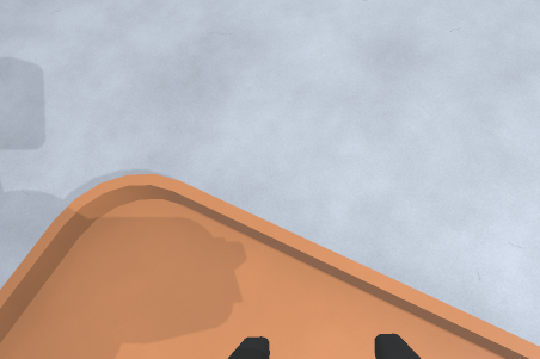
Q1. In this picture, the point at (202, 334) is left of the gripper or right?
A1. Left

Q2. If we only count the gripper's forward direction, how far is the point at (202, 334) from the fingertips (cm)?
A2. 8.6 centimetres

